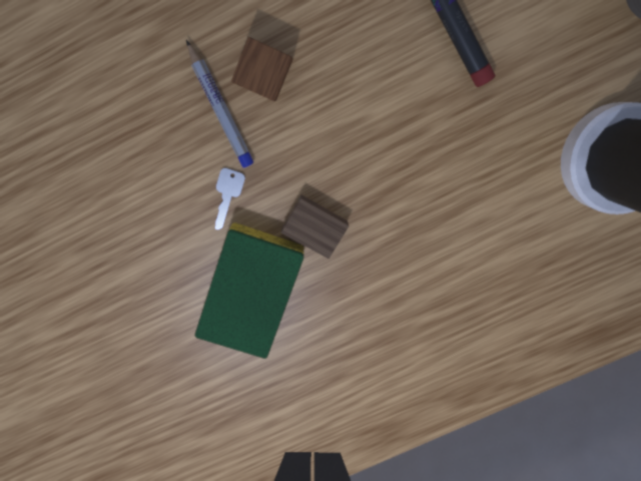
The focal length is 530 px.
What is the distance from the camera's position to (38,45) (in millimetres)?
405

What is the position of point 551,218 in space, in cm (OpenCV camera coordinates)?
(20.0, -1.9, 45.5)

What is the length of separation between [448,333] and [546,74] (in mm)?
235

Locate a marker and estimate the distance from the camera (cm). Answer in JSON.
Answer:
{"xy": [464, 41], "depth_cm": 39.8}

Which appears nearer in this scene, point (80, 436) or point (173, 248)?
point (173, 248)

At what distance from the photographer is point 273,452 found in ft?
1.681

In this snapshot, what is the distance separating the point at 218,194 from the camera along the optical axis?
44.1 cm

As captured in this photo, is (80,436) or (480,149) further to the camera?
(80,436)

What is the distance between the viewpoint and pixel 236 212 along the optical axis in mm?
446

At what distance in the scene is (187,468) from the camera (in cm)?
51.5

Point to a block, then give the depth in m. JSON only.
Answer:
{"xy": [314, 226], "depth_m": 0.431}

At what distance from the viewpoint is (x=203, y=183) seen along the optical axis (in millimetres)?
438

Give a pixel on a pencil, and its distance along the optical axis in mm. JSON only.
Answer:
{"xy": [219, 107], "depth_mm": 412}

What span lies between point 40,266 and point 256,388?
220 mm

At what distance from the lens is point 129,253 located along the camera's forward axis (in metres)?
0.453

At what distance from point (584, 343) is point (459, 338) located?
0.118 metres

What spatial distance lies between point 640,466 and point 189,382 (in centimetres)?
48.5

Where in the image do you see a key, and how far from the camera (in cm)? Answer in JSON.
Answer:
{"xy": [227, 191], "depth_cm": 43.7}

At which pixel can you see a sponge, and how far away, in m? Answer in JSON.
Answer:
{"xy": [249, 291], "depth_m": 0.435}

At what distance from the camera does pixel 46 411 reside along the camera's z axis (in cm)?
49.3

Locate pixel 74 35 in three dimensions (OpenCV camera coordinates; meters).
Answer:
(-0.189, -0.157, 0.404)

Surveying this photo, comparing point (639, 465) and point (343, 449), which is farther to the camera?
point (639, 465)
